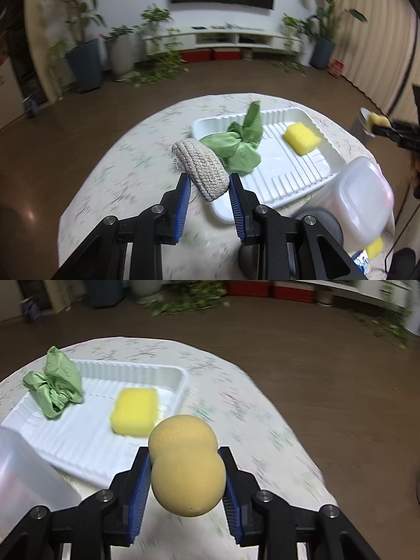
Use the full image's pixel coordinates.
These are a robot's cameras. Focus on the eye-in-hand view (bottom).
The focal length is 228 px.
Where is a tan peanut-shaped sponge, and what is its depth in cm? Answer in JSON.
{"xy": [185, 464], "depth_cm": 9.2}
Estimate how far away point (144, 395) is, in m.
0.30
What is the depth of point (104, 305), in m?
1.87
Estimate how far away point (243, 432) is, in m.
0.27
